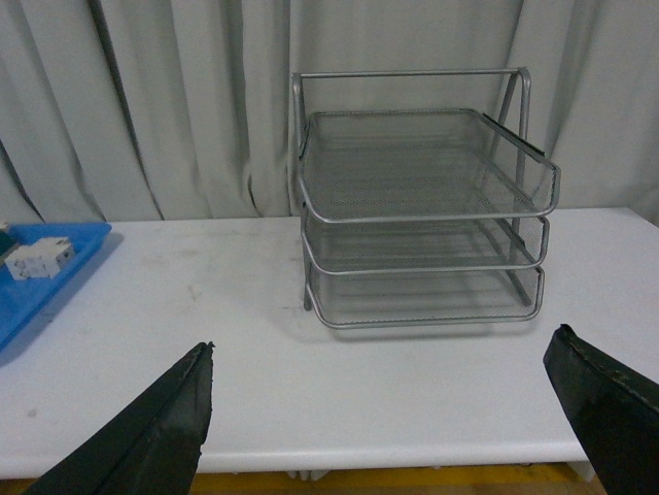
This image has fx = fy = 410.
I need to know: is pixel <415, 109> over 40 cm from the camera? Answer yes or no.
Yes
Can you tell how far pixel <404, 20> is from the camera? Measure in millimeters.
Approx. 579 mm
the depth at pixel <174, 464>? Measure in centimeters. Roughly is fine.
Approx. 8 cm
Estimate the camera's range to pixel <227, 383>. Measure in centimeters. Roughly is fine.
Approx. 43 cm
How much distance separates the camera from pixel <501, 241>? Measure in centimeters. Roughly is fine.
Approx. 64 cm
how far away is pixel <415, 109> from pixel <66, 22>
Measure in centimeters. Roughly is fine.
Approx. 52 cm
